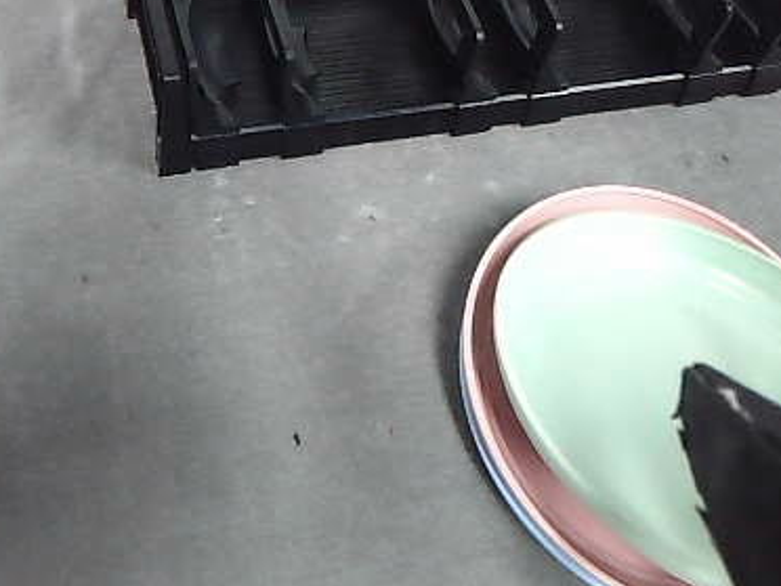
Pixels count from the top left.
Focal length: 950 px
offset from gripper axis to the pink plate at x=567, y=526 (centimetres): right: 10.0; down: 20.8
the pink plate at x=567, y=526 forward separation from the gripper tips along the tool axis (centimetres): 21.6
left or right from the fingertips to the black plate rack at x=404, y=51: right
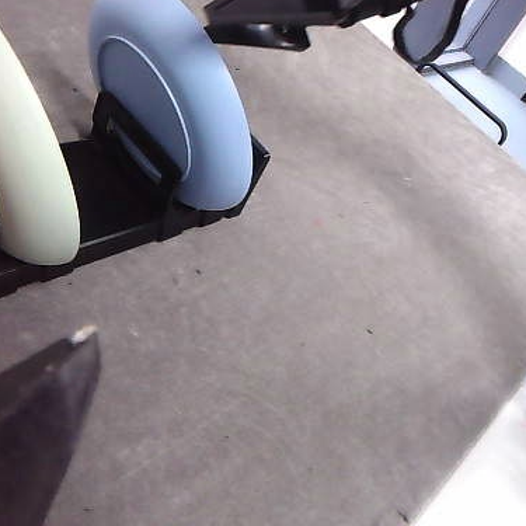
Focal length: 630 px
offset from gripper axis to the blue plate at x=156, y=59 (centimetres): left: 12.8; up: 0.1
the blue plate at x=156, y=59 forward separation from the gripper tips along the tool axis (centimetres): 33.8
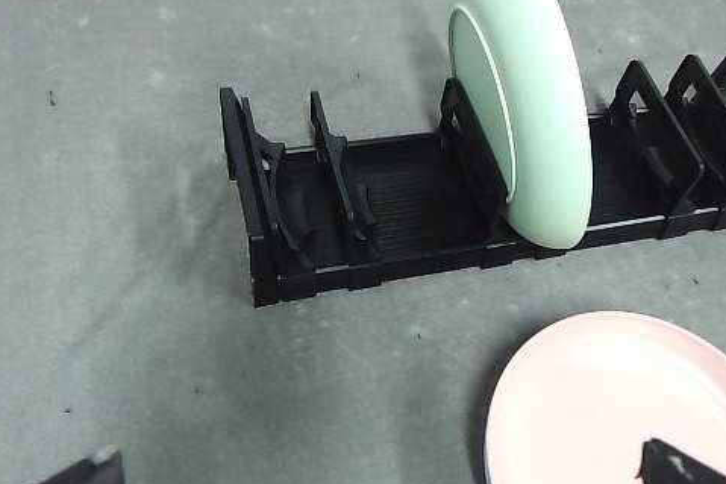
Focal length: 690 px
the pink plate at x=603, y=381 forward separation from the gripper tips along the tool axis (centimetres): 29.4
